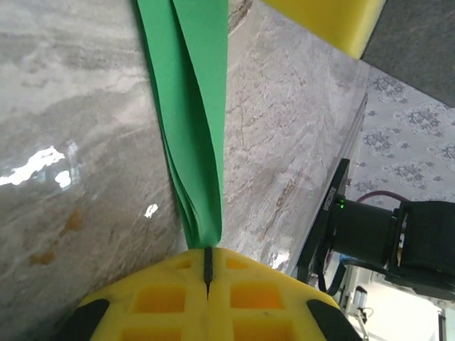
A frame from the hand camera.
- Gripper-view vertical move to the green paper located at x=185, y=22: Up
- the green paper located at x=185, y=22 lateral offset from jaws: 0.005 m to the left
